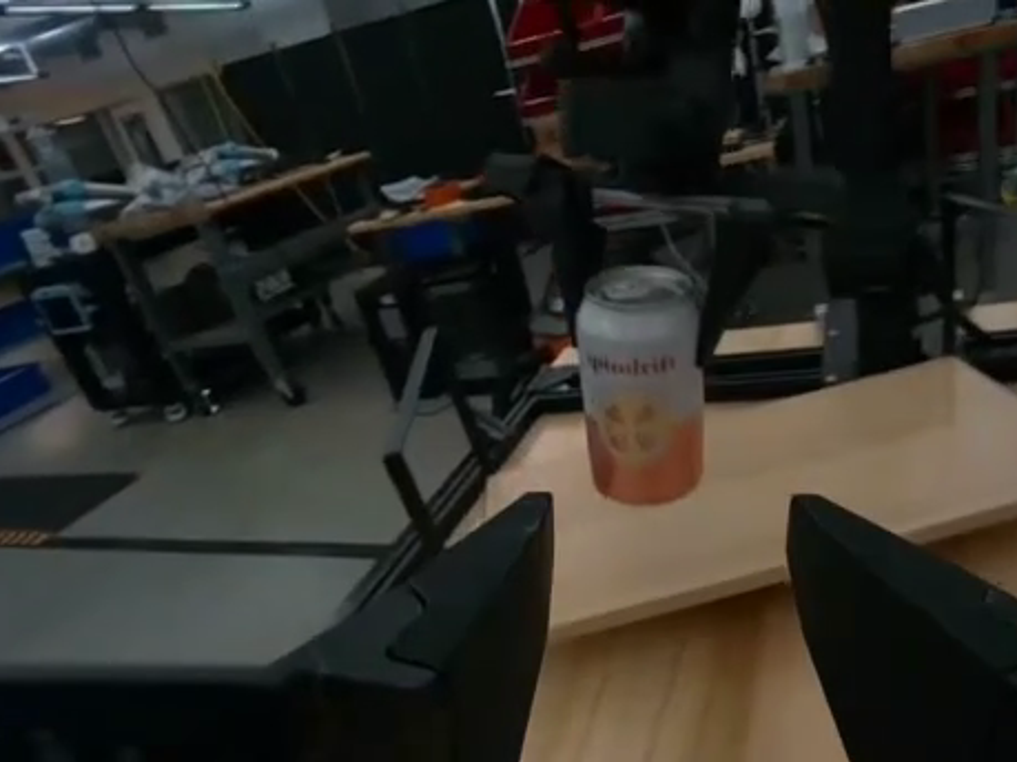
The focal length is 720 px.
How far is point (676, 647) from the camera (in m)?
0.445
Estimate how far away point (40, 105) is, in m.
4.473
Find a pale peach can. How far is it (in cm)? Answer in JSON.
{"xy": [639, 313], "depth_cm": 35.1}
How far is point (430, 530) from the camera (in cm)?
38.0
